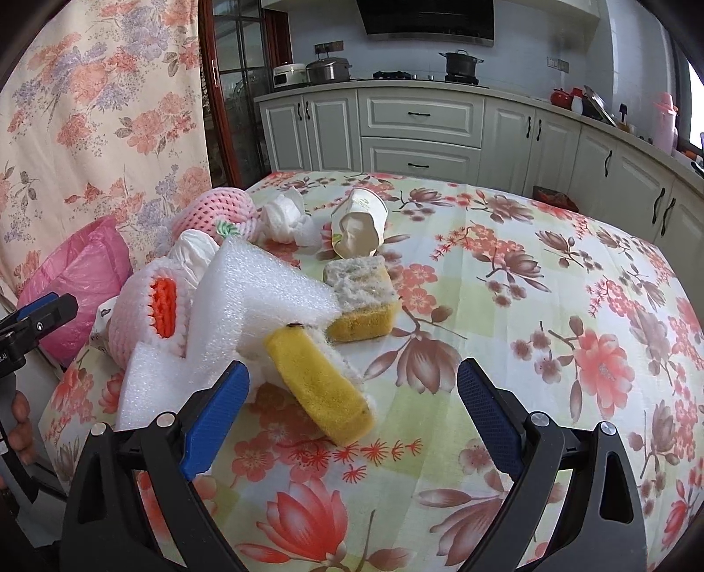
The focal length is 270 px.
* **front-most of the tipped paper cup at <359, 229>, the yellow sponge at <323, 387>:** the yellow sponge
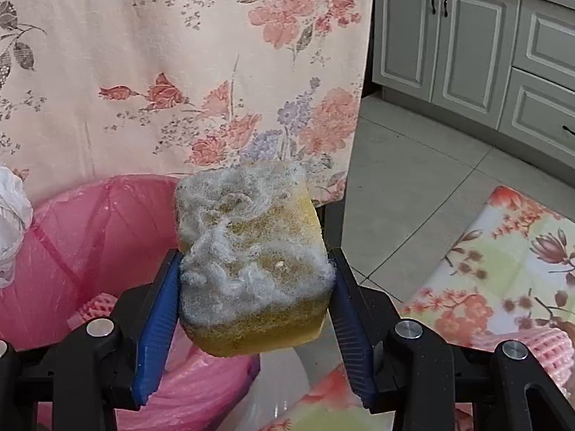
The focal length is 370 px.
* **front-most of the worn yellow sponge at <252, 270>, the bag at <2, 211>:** the worn yellow sponge
